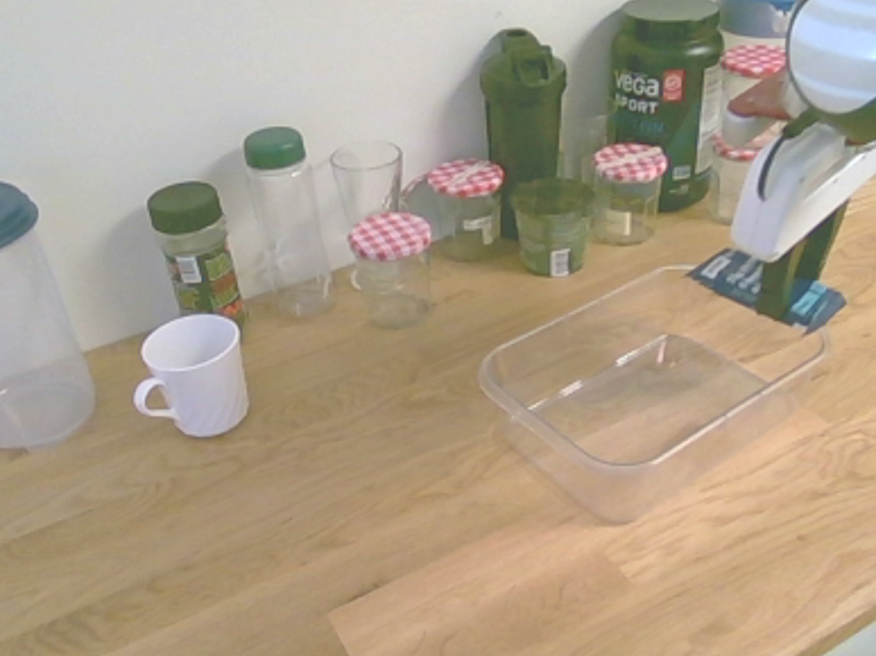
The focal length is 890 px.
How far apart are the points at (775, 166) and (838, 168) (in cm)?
8.2
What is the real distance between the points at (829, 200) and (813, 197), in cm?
3.3
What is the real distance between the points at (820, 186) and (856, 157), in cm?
5.1
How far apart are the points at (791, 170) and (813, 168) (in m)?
0.020
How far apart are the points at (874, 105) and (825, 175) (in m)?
0.170
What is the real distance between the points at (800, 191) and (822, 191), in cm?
4.4
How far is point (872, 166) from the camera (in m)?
0.671
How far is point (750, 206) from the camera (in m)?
0.603
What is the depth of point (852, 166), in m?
0.638
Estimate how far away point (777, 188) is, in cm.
58.4
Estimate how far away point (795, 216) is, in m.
0.603
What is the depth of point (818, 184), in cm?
61.1
